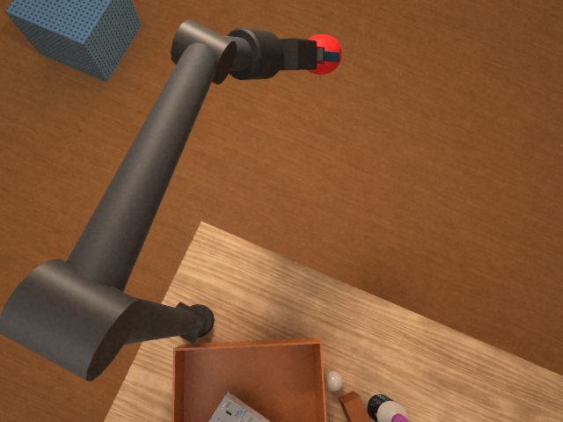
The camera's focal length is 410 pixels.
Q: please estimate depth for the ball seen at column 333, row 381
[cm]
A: 89.2 centimetres
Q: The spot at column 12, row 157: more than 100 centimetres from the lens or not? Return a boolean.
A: true
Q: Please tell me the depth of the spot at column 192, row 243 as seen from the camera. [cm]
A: 98.4 centimetres
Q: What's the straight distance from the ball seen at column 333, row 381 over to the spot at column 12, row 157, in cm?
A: 167.1 centimetres
